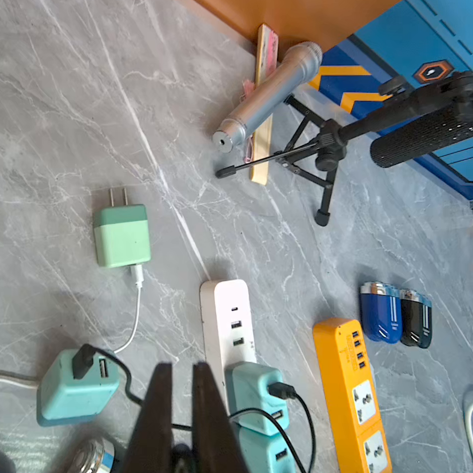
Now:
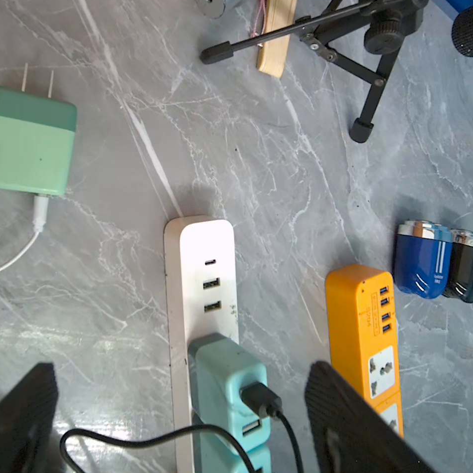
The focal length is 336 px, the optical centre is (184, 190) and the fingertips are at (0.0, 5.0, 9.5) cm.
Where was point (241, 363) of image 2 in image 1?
[265, 370]
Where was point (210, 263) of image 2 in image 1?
[234, 310]
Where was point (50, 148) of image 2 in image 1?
[140, 235]
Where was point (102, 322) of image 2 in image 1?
[163, 357]
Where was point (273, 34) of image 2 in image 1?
[259, 161]
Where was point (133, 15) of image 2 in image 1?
[175, 151]
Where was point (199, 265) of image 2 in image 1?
[228, 311]
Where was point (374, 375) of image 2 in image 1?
[358, 403]
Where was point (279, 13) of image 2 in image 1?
[261, 145]
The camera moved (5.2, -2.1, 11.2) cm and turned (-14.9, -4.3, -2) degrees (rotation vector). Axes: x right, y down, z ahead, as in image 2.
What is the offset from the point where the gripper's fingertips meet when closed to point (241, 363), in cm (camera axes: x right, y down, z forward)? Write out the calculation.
Match in image 1: (265, 370)
Lens distortion: small
With the camera's turn undone = (265, 370) rotated by (14.9, 4.3, 2) degrees = (279, 274)
Parallax in y = 274 - 363 = -89 px
Pixels from centre = 274 - 190 = 84 px
Depth = (focal length * move down - pixels from centre * move ahead) / parallax = (336 * (-2.1) - 84 * 11.2) / (-89) = (-705.6 - 940.8) / (-89) = -1646.4 / (-89) = 18.5 cm
Right of the camera: about 3.2 cm
Down from the camera: about 8.9 cm
Offset = (right, down, depth) - fingertips = (3.2, 8.9, 18.5) - (0.0, 5.0, 9.5) = (3.2, 3.9, 9.0) cm
Would closing now pinch that exact spot? no
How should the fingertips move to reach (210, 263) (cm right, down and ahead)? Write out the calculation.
Match in image 1: (234, 310)
Lens distortion: small
With the camera's turn undone = (234, 310) rotated by (14.9, 4.3, 2) degrees = (254, 221)
Parallax in x = 254 - 210 = 44 px
Pixels from centre = 254 - 184 = 70 px
Depth = (focal length * move right - pixels from centre * move ahead) / parallax = (336 * 5.2 - 70 * 11.2) / 44 = (1747.2 - 784) / 44 = 963.2 / 44 = 21.9 cm
Right of the camera: about 1.7 cm
Down from the camera: about 4.5 cm
Offset = (right, down, depth) - fingertips = (1.7, 4.5, 21.9) - (0.0, 5.0, 9.5) = (1.7, -0.5, 12.4) cm
Would closing now pinch that exact spot? no
